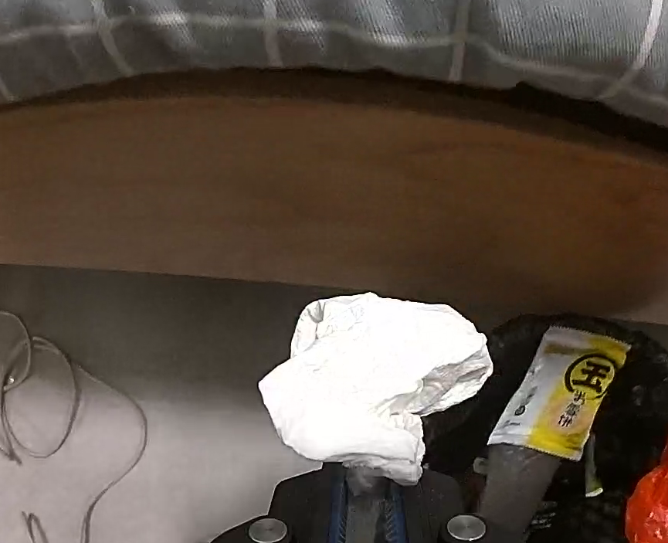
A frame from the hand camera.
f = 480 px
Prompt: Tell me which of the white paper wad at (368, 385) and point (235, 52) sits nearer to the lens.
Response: white paper wad at (368, 385)

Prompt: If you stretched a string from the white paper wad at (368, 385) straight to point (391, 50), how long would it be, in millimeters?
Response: 82

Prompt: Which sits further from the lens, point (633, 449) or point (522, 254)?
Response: point (633, 449)

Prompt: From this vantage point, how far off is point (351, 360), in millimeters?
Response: 96

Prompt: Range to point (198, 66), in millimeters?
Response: 128

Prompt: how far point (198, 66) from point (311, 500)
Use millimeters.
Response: 119

